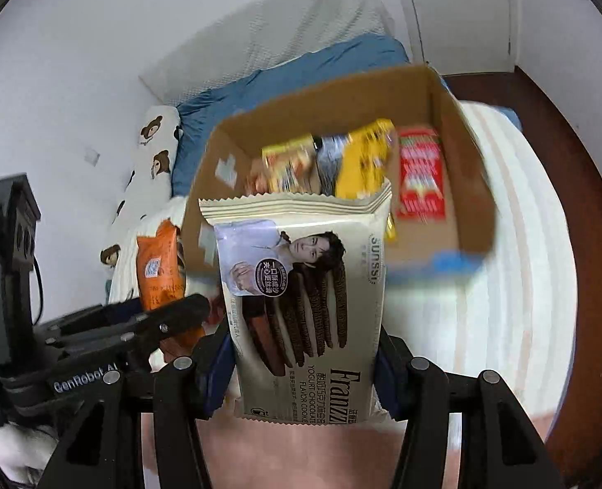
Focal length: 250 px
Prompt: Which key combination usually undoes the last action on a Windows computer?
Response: Ctrl and Z

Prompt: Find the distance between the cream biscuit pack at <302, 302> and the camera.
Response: 8.6 centimetres

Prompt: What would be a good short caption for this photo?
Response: Gripper lifting a snack above a cardboard box

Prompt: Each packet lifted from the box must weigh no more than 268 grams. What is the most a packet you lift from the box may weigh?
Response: Each packet may weigh at most 268 grams.

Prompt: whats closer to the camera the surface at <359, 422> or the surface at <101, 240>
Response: the surface at <359, 422>

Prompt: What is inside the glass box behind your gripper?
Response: The box is cardboard, and it holds snack packets.

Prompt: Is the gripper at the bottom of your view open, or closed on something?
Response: It is closed on a packet, with a finger on each side.

